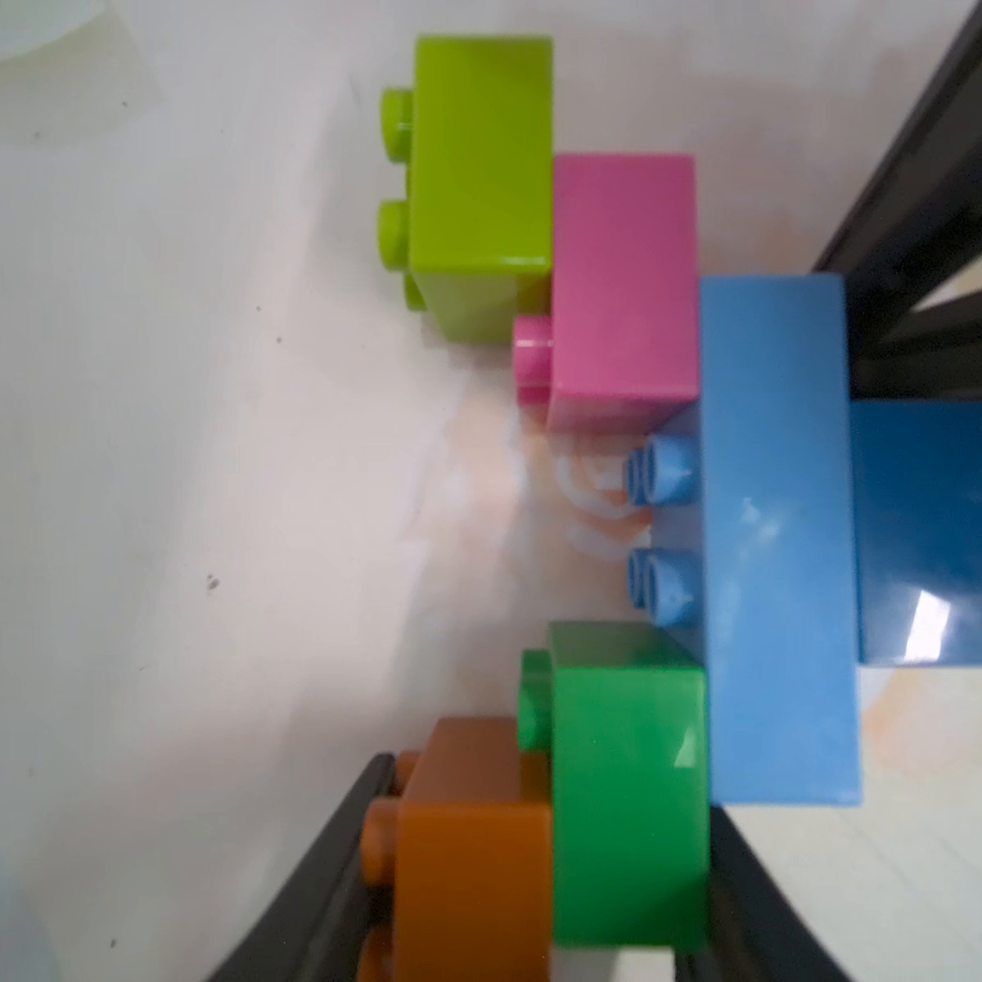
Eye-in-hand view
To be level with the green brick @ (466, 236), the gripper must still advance 1.1in.
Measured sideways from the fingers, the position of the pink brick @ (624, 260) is 0.5in to the right.
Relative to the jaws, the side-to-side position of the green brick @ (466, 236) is 0.4in to the left.
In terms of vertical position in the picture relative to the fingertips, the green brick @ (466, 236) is further up.
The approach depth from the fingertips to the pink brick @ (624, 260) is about 1.0in.
